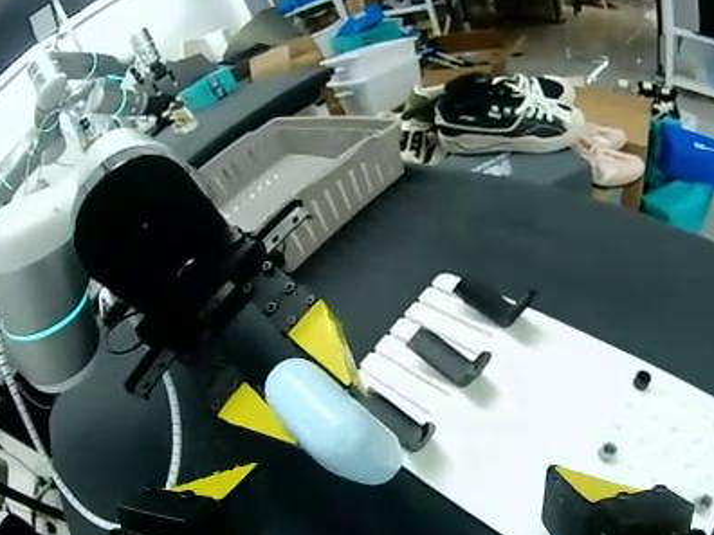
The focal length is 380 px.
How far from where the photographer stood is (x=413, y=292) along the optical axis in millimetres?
354

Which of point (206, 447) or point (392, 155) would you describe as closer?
point (206, 447)

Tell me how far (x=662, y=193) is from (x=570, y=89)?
54.1 cm

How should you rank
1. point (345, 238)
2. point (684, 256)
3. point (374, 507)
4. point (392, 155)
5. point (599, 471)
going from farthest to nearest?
point (392, 155) > point (345, 238) > point (684, 256) > point (374, 507) > point (599, 471)

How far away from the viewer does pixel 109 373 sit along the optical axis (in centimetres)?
47.4

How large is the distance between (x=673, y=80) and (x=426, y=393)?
3072mm

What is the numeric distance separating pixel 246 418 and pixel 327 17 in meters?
4.650

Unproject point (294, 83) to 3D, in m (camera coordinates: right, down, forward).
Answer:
(-0.253, -0.714, 1.337)

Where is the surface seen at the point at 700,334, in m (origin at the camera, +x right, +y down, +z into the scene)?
(0.273, 0.041, 0.210)

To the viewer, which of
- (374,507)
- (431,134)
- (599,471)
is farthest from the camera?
(431,134)

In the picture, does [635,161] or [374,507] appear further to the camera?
[635,161]

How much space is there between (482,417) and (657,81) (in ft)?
10.653

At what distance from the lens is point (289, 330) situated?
6.05 inches

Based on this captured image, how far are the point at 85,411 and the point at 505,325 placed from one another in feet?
1.907

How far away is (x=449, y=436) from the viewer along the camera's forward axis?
0.774ft

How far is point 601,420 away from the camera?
0.199 meters

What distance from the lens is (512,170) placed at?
2.132 feet

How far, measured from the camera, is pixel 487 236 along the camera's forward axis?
371 mm

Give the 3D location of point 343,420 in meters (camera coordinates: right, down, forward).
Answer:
(-0.005, 0.046, 0.109)

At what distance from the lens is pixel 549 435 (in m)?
0.208

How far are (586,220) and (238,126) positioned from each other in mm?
1162

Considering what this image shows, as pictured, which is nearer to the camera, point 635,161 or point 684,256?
point 684,256

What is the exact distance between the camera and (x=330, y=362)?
138 millimetres
